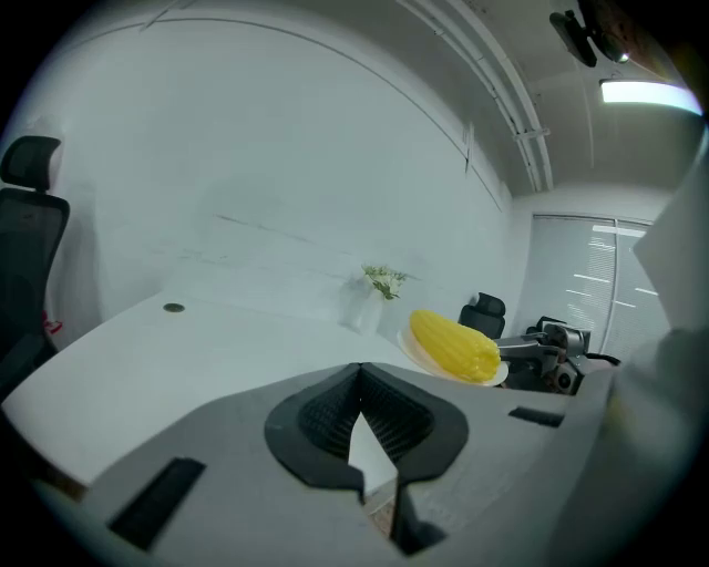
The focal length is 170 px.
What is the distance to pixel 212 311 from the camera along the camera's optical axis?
0.463 m

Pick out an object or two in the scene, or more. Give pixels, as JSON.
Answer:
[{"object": "corn", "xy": [453, 346]}]

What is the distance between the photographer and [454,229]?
3.632 ft

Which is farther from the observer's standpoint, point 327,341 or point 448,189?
point 448,189

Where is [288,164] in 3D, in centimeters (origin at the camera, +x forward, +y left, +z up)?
(55.5, 26.7, 47.1)

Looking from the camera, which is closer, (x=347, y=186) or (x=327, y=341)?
(x=327, y=341)

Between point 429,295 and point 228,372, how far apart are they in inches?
43.87

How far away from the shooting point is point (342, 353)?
509 mm

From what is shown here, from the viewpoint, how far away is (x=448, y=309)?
1.243m

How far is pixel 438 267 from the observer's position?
1.077 meters

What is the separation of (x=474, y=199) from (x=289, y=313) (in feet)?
5.455

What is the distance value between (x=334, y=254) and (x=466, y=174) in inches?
52.91

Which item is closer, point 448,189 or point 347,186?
point 347,186

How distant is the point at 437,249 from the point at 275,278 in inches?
38.37

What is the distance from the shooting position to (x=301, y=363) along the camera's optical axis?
1.280 ft

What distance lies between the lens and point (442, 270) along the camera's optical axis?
43.61 inches

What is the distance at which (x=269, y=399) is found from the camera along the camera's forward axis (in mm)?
63

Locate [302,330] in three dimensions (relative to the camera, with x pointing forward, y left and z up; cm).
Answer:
(59.3, 19.7, -17.7)
